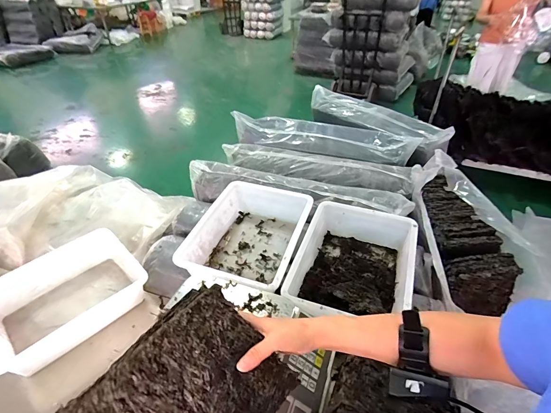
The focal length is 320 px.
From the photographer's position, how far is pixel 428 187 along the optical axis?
3.495ft

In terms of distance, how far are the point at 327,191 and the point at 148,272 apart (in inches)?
23.83

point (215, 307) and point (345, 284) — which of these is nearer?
point (215, 307)

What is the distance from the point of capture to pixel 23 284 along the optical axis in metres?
0.910

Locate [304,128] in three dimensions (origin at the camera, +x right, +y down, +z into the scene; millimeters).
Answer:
(128, -338, 1373)

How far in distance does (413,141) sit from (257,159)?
2.019ft

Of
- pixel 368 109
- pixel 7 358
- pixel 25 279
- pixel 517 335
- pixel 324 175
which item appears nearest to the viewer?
pixel 517 335

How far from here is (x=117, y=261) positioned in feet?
3.340

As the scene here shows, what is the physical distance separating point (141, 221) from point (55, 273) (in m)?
0.275

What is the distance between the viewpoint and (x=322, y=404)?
55.5cm

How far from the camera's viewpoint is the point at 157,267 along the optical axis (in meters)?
0.915

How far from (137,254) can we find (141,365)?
2.505 ft

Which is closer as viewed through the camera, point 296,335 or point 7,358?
point 296,335

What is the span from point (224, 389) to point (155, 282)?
605 millimetres

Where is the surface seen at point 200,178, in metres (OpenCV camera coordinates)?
(-0.271, -0.102, 1.174)

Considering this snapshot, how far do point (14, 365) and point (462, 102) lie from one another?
2342mm

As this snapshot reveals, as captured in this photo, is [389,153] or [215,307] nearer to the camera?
[215,307]

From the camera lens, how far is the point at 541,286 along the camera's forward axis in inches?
66.00

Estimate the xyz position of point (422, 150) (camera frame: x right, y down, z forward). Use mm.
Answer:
(592, -226, 1255)

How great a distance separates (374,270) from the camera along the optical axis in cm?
82.7

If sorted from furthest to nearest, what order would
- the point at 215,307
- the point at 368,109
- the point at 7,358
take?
the point at 368,109 > the point at 7,358 > the point at 215,307

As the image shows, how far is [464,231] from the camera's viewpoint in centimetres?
87.5

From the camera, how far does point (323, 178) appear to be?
1.175 metres
